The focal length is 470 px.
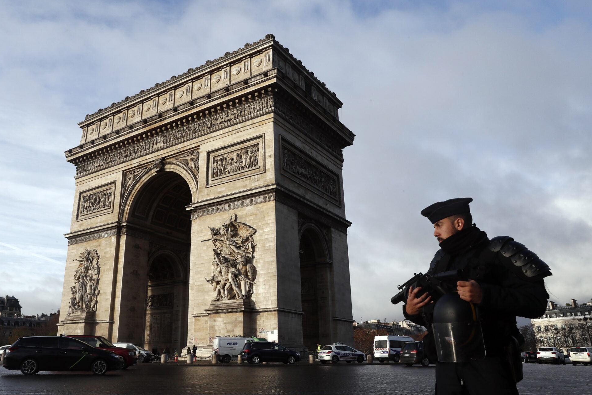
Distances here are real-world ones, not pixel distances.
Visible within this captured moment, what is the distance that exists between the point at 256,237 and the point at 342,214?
815 centimetres

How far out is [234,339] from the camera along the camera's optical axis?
68.6 ft

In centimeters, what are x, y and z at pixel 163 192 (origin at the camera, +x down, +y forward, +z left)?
(-30, 3030, 859)

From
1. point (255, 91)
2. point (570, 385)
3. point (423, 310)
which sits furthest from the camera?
point (255, 91)

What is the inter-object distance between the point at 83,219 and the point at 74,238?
131 cm

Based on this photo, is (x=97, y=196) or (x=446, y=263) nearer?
(x=446, y=263)

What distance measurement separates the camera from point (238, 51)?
27.0m

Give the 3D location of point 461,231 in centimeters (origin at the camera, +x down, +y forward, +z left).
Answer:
(23, 307, -109)

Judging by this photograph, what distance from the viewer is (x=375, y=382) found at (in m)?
11.2

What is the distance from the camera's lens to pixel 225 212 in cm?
2451

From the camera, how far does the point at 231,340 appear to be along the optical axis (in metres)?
20.9

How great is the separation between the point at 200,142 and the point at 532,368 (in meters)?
20.9

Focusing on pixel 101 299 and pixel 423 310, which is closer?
pixel 423 310

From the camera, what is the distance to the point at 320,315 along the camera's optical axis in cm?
2611

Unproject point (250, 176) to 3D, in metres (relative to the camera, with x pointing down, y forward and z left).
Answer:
(-1.10, 24.32, 2.39)

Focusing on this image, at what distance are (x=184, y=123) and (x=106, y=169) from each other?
744 centimetres

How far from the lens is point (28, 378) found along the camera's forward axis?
12.3 m

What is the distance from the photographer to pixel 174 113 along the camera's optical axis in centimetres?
2790

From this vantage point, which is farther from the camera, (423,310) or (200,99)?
(200,99)

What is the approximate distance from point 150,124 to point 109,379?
1985 cm

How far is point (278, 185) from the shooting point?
23053 millimetres

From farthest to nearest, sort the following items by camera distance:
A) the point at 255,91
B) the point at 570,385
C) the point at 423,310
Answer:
the point at 255,91, the point at 570,385, the point at 423,310

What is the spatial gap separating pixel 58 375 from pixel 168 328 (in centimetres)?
1847
